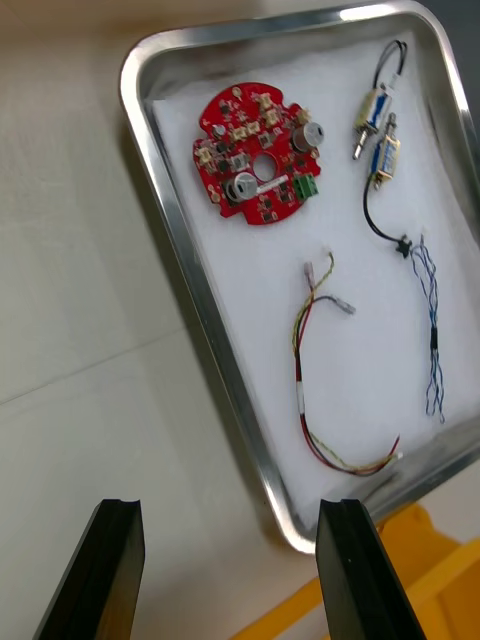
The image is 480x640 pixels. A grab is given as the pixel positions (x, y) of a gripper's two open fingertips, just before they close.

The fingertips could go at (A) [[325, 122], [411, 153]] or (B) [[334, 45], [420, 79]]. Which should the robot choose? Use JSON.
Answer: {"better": "A", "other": "misses"}

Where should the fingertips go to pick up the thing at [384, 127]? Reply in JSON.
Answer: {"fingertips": [[336, 88], [408, 178]]}

